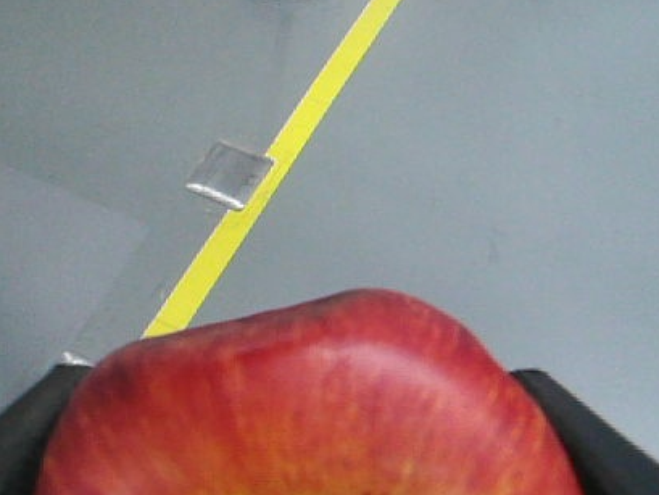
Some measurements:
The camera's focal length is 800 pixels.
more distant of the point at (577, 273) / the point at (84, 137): point at (84, 137)
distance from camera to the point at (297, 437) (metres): 0.09
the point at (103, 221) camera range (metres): 1.36
